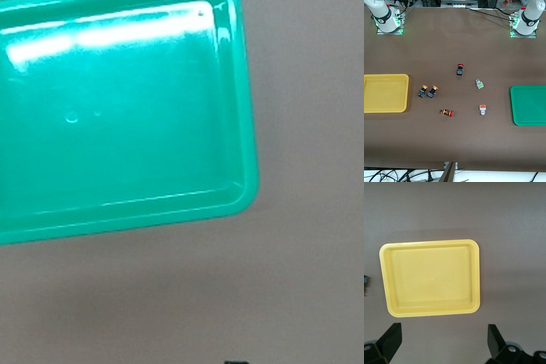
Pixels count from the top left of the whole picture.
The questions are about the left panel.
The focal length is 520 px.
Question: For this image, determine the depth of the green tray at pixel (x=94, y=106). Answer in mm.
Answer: 573

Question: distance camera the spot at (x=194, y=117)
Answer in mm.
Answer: 589

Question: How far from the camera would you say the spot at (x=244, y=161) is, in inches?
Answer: 22.8

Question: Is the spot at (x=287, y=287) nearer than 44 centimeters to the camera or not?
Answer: no

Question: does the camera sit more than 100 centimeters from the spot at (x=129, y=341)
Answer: no

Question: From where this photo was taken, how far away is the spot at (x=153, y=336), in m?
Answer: 0.624

